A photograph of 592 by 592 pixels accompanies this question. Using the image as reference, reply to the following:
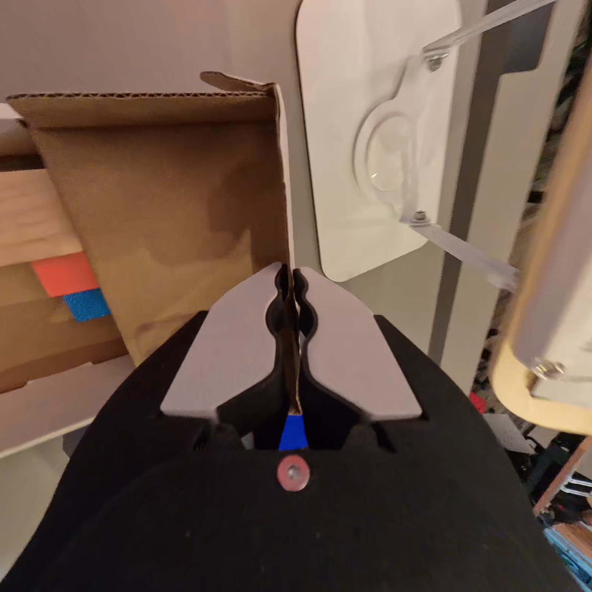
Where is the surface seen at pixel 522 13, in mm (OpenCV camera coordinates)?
(126, -158, 147)

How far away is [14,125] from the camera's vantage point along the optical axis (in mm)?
94

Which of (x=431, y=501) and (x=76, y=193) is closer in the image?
(x=431, y=501)

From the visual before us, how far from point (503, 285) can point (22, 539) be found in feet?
1.413

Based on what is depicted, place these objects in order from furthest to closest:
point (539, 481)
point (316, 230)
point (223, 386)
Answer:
1. point (539, 481)
2. point (316, 230)
3. point (223, 386)

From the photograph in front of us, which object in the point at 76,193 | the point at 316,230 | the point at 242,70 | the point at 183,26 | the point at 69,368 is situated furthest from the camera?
the point at 316,230

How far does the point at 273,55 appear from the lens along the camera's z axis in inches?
6.90

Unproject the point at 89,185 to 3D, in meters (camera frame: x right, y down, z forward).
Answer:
(-0.089, -0.048, 0.112)

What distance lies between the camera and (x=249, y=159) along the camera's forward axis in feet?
0.414

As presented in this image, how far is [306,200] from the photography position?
0.232 m

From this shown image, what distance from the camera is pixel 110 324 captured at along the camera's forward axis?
0.631ft

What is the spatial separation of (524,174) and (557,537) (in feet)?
16.952

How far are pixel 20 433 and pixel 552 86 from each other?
621 millimetres

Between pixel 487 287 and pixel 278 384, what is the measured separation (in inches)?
20.70

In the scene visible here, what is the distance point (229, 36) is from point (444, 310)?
1.410 feet

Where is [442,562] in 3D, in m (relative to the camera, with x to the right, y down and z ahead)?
(0.022, 0.040, 0.041)

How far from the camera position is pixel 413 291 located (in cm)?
36.9

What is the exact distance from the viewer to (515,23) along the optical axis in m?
0.265

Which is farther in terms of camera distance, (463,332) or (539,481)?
(539,481)

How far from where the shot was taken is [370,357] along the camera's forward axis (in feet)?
0.259

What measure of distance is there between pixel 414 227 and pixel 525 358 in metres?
0.162

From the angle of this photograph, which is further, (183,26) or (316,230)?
(316,230)

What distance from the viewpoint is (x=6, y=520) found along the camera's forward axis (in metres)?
0.216
